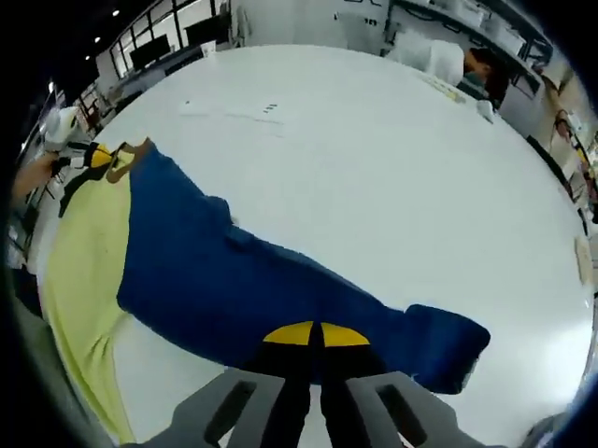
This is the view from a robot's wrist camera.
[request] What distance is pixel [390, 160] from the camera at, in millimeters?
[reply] 189 mm.
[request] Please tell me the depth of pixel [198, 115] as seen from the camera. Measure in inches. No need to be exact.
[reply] 9 in.
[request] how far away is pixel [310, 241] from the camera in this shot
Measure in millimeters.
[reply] 147 mm.
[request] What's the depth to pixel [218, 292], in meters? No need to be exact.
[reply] 0.12 m.
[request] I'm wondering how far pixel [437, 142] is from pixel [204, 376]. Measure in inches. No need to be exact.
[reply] 14 in.
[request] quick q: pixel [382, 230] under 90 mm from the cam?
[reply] No.
